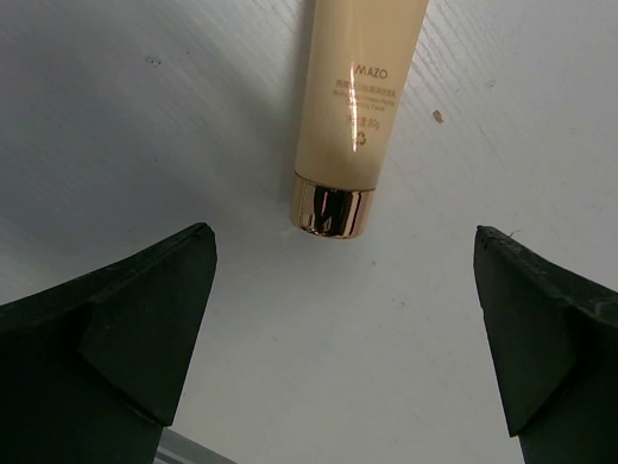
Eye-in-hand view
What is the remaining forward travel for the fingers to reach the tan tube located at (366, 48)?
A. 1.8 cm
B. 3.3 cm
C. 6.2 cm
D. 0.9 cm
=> C
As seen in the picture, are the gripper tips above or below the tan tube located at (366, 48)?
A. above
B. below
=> B
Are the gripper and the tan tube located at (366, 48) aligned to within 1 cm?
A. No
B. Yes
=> A
